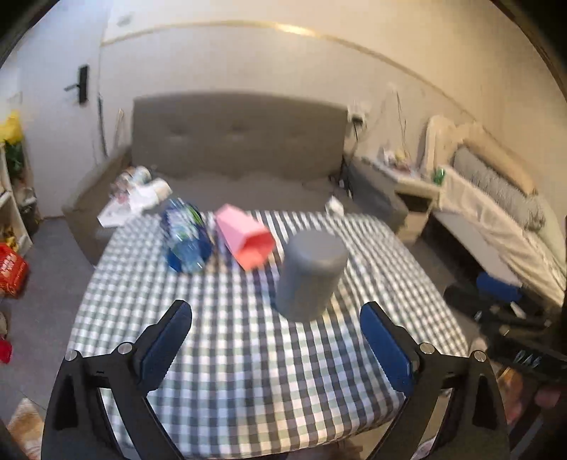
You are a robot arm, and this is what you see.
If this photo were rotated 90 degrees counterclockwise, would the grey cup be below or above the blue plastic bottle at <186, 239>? above
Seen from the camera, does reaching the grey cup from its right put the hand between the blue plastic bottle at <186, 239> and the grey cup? no
